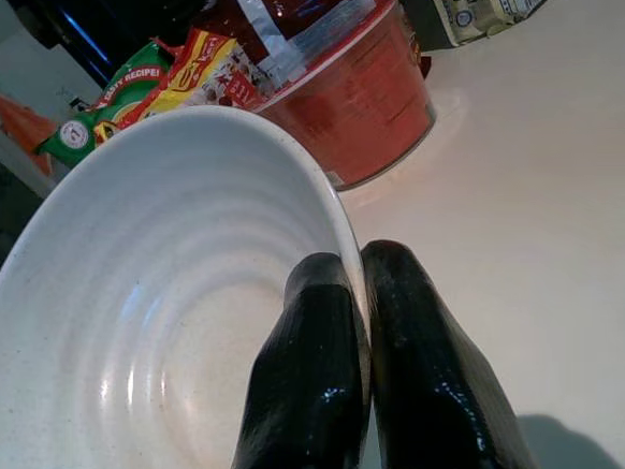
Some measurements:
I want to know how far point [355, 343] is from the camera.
6.8 cm
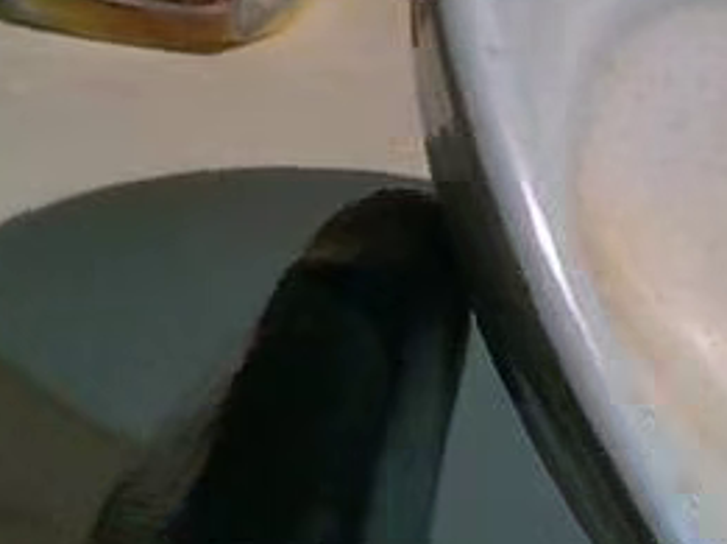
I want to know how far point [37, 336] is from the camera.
22.0 cm
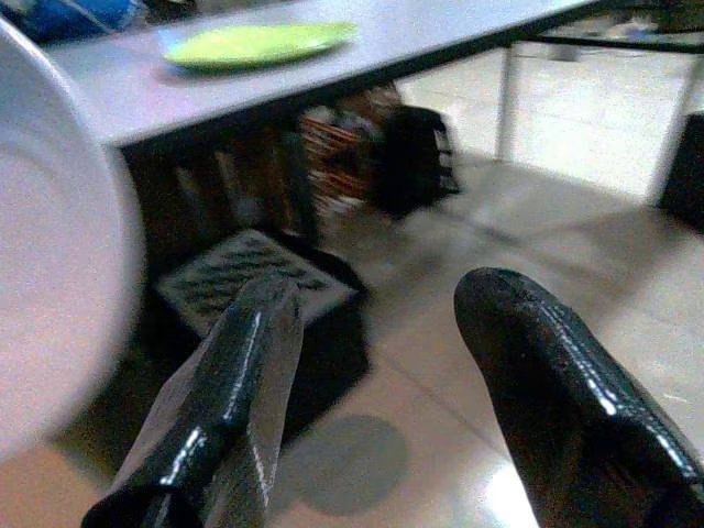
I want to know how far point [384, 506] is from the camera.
81.4 cm
